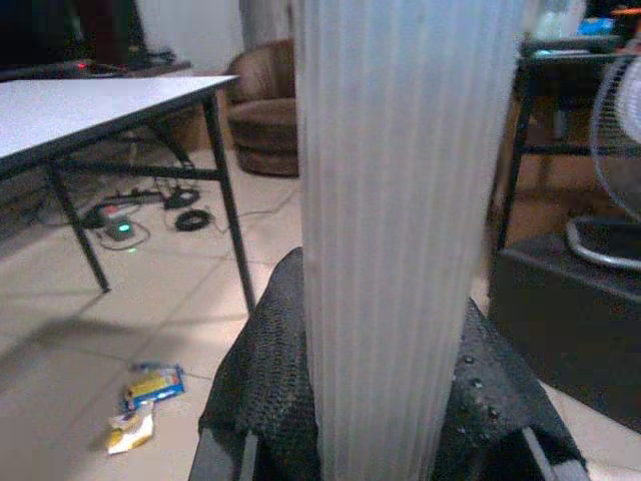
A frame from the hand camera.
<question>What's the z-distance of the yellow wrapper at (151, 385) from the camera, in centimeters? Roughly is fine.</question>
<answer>98 cm</answer>
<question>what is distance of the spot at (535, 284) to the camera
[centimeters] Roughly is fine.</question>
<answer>88 cm</answer>
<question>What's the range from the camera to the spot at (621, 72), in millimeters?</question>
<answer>735 mm</answer>
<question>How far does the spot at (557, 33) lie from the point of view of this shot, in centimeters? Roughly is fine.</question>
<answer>94 cm</answer>
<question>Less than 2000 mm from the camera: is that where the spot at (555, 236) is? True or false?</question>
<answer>true</answer>
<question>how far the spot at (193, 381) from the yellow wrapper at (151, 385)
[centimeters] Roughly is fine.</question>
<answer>10 cm</answer>
